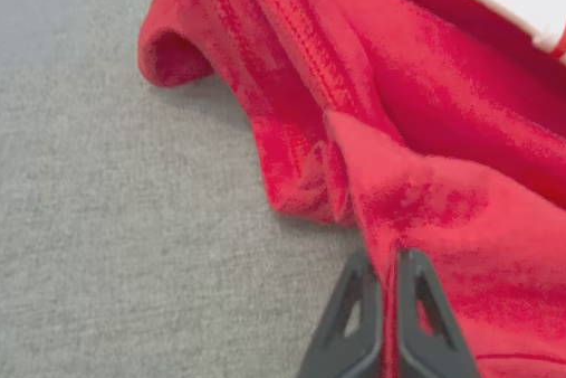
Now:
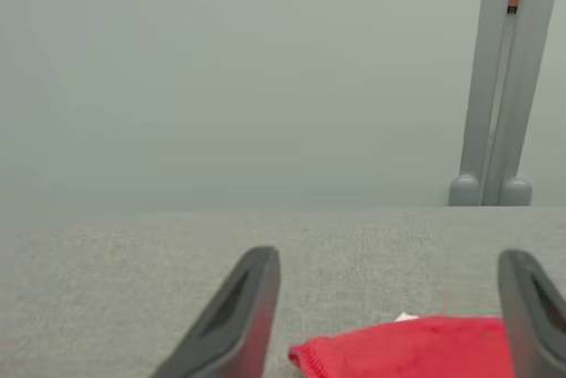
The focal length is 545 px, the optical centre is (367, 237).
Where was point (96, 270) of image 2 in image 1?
out of view
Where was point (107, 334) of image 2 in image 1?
out of view
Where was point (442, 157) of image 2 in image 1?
out of view
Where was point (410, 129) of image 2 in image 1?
out of view
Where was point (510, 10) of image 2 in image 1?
out of view
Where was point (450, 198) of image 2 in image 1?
out of view
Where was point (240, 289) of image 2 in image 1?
on the gripper
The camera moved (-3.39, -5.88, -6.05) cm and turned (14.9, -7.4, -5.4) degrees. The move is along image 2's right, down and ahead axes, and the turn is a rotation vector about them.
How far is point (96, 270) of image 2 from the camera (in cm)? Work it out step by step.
In image 1: out of view, so can't triangulate
Depth ≈ 33.5 cm
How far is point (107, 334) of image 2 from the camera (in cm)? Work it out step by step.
In image 1: out of view, so can't triangulate
Depth ≈ 28.6 cm
